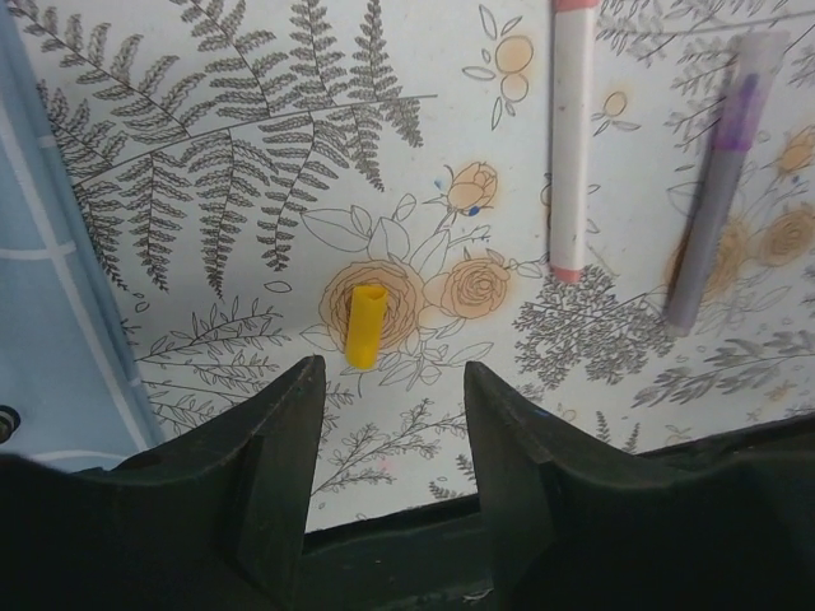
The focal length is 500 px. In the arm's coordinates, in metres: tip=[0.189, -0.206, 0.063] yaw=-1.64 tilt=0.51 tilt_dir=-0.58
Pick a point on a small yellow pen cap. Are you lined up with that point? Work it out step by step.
Small yellow pen cap: pixel (369, 299)
Where the gripper would land: (367, 318)
Error right in the picture: about 0.000 m
Error up in the picture: about 0.008 m
Picture right, in the arm's axes = (cos(yaw), sin(yaw)) = (cos(-1.64), sin(-1.64)) = (-0.069, -0.998)
Picture up, in the arm's axes = (-sin(yaw), cos(yaw)) = (0.998, -0.069)
Move = error right * picture right + error up * picture up = 0.000 * (-0.069, -0.998) + 0.008 * (0.998, -0.069) = (0.008, -0.001) m
New position = tip + move = (0.189, -0.206) + (0.008, -0.001) = (0.197, -0.207) m
Length of the move = sqrt(0.008^2 + (-0.001)^2) = 0.008 m
Lined up (within 0.02 m)? 0.008 < 0.02, so yes
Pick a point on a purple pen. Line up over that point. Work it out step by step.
Purple pen: pixel (762, 47)
Where the gripper would land: (367, 318)
Error right in the picture: about 0.144 m
Error up in the picture: about 0.091 m
Picture right, in the arm's axes = (cos(yaw), sin(yaw)) = (cos(-1.64), sin(-1.64)) = (-0.069, -0.998)
Picture up, in the arm's axes = (-sin(yaw), cos(yaw)) = (0.998, -0.069)
Move = error right * picture right + error up * picture up = 0.144 * (-0.069, -0.998) + 0.091 * (0.998, -0.069) = (0.081, -0.150) m
New position = tip + move = (0.189, -0.206) + (0.081, -0.150) = (0.270, -0.356) m
Length of the move = sqrt(0.081^2 + (-0.150)^2) = 0.170 m
Lined up before the move (within 0.02 m)? 0.170 >= 0.02, so no
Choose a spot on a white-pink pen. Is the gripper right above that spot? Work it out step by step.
White-pink pen: pixel (567, 257)
Where the gripper would land: (367, 318)
Error right in the picture: about 0.075 m
Error up in the picture: about 0.019 m
Picture right, in the arm's axes = (cos(yaw), sin(yaw)) = (cos(-1.64), sin(-1.64)) = (-0.069, -0.998)
Picture up, in the arm's axes = (-sin(yaw), cos(yaw)) = (0.998, -0.069)
Move = error right * picture right + error up * picture up = 0.075 * (-0.069, -0.998) + 0.019 * (0.998, -0.069) = (0.014, -0.076) m
New position = tip + move = (0.189, -0.206) + (0.014, -0.076) = (0.203, -0.282) m
Length of the move = sqrt(0.014^2 + (-0.076)^2) = 0.077 m
Lined up (within 0.02 m)? 0.077 >= 0.02, so no
